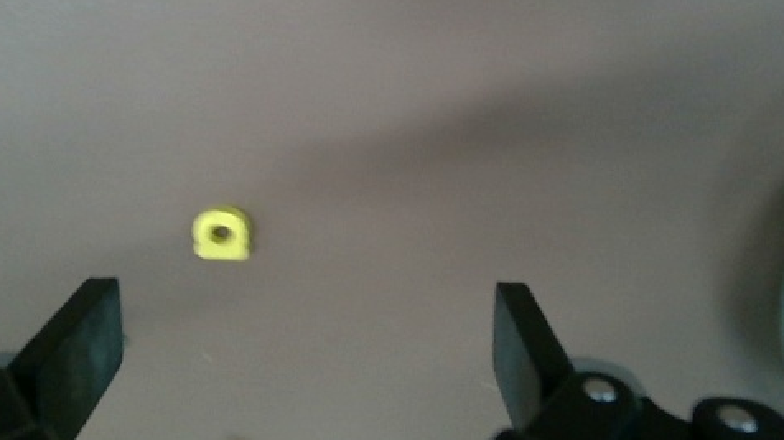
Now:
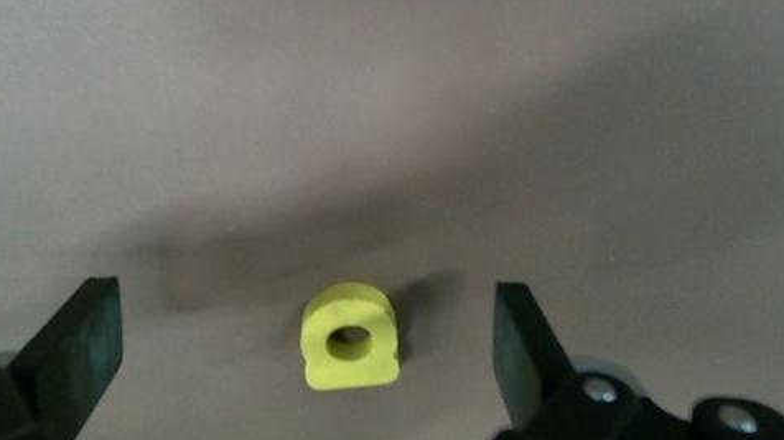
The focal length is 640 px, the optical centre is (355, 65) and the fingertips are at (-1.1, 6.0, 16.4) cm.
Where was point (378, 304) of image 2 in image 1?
[239, 217]
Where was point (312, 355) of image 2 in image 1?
[200, 239]
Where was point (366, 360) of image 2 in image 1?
[230, 246]
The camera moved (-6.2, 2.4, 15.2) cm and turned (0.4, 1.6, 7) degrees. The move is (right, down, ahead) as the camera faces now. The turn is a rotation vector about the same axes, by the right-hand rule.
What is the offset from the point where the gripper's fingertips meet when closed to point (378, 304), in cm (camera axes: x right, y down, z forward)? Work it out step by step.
Match in image 1: (239, 217)
Lens distortion: small
Corrected for the turn = (239, 217) rotated by (-0.4, -1.6, -7) degrees = (240, 237)
Parallax in x = 240 - 378 = -138 px
Pixels from centre = 240 - 355 = -115 px
Depth = (focal length · move right - pixels from centre · move ahead) / parallax = (640 · (-6.2) - (-115) · 15.2) / (-138) = (-3968 - (-1748)) / (-138) = -2220 / (-138) = 16.1 cm
Right of the camera = (x - centre x) · depth / focal length = (378 - 355) · 16.1 / 640 = 0.6 cm
Down from the camera = (y - centre y) · depth / focal length = (304 - 65) · 16.1 / 640 = 6.0 cm
Offset = (right, down, depth) - fingertips = (0.6, 6.0, 16.1) - (-1.1, 6.0, 16.4) = (1.7, 0.0, -0.3) cm
Between the fingers? yes
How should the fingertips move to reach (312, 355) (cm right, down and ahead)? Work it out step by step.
Match in image 1: (200, 239)
Lens distortion: small
Corrected for the turn = (200, 239) rotated by (-0.4, -1.6, -7) degrees = (204, 264)
Parallax in x = 204 - 312 = -108 px
Pixels from centre = 204 - 355 = -151 px
Depth = (focal length · move right - pixels from centre · move ahead) / parallax = (640 · (-6.2) - (-151) · 15.2) / (-108) = (-3968 - (-2295.2)) / (-108) = -1672.8 / (-108) = 15.5 cm
Right of the camera = (x - centre x) · depth / focal length = (312 - 355) · 15.5 / 640 = -1.0 cm
Down from the camera = (y - centre y) · depth / focal length = (355 - 65) · 15.5 / 640 = 7.0 cm
Offset = (right, down, depth) - fingertips = (-1.0, 7.0, 15.5) - (-1.1, 6.0, 16.4) = (0.1, 1.0, -0.9) cm
Between the fingers? yes
